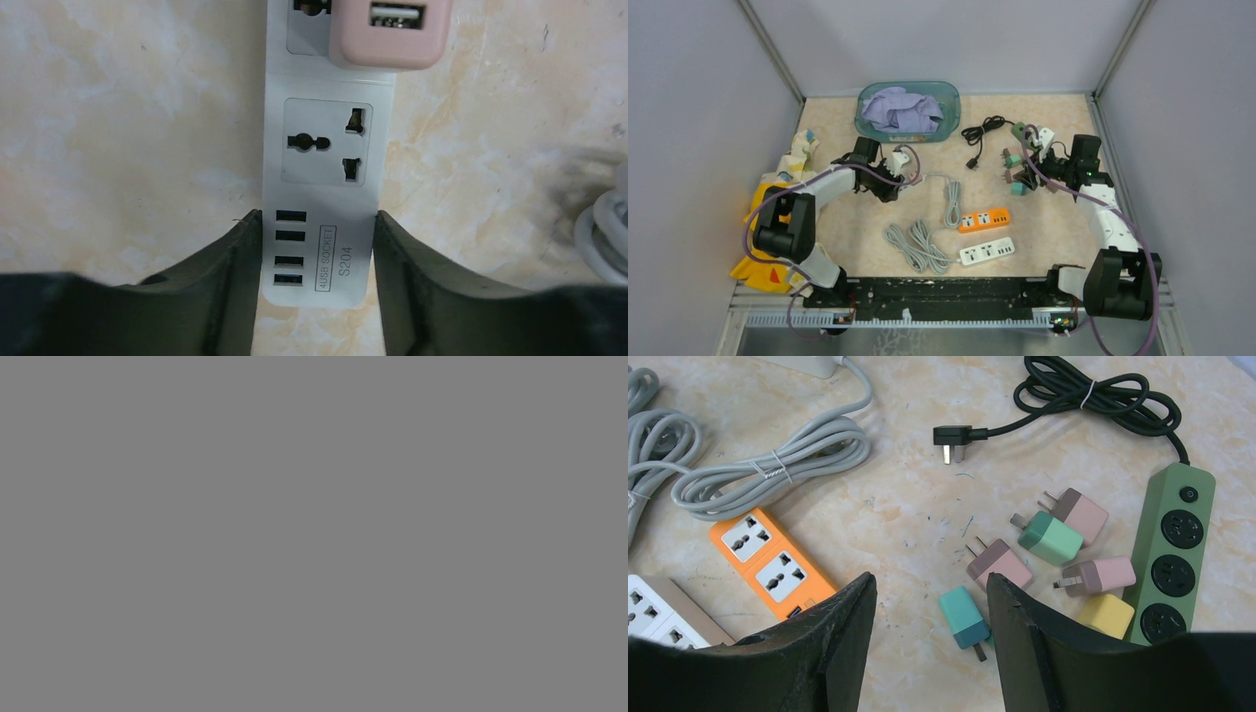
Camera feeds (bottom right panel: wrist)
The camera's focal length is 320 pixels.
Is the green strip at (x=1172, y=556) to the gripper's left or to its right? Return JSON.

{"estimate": "right"}

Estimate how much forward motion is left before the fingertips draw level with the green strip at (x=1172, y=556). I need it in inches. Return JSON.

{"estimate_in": 3.3}

